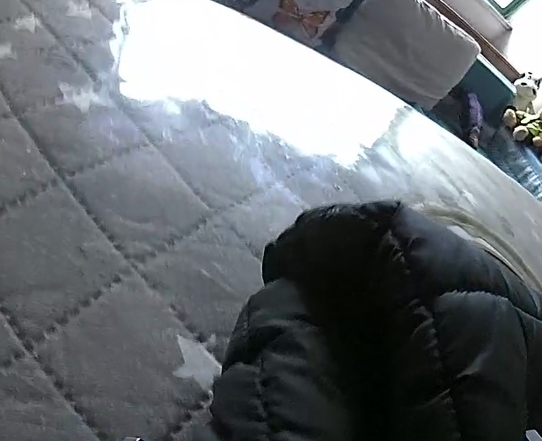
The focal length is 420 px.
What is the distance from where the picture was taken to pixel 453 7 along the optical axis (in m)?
2.181

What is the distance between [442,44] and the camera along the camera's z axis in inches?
62.60

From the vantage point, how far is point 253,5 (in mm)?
1361

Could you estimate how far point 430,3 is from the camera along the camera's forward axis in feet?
6.128

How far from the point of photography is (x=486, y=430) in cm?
8.5

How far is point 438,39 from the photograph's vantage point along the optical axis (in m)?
1.575

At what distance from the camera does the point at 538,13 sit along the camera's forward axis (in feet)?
7.190

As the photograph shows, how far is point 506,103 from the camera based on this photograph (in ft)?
6.382

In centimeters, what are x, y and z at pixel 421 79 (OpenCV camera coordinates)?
(62.0, -63.7, 166.3)

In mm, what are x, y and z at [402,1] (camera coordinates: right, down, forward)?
(488, -918, 1473)

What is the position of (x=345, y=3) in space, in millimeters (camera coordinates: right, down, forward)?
(251, -850, 1442)

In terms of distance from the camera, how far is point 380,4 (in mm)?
1485
